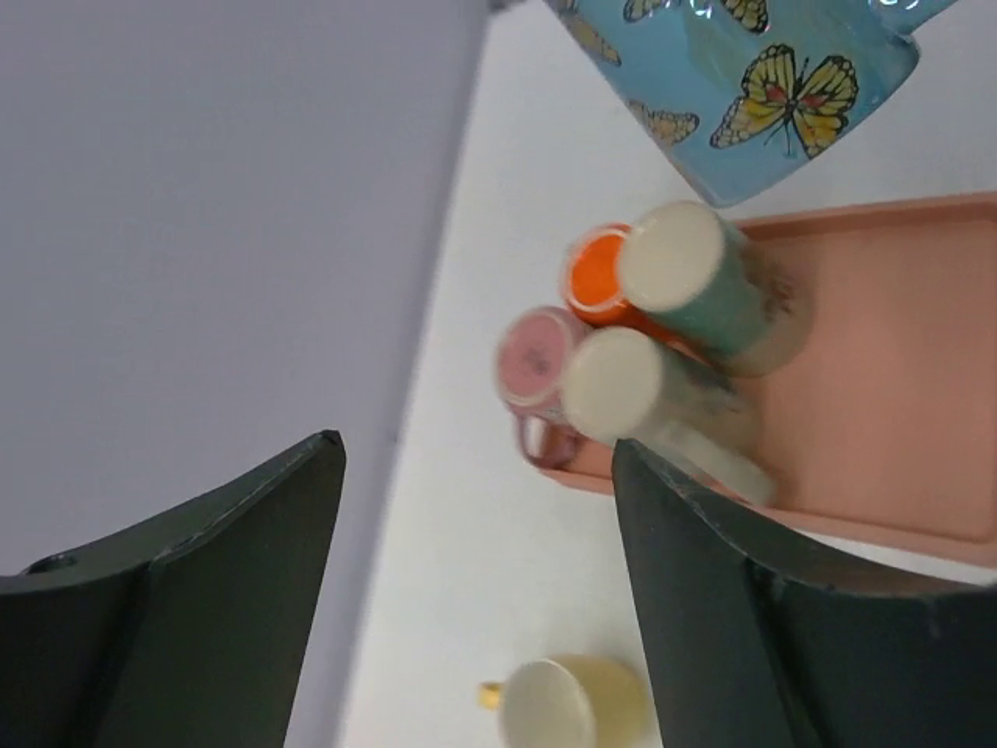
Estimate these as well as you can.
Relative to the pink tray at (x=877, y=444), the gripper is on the left.
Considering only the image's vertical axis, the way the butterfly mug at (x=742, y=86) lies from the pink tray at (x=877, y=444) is up.
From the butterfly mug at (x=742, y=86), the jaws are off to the left as seen in the photo.
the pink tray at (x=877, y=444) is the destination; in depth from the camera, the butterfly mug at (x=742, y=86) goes farther
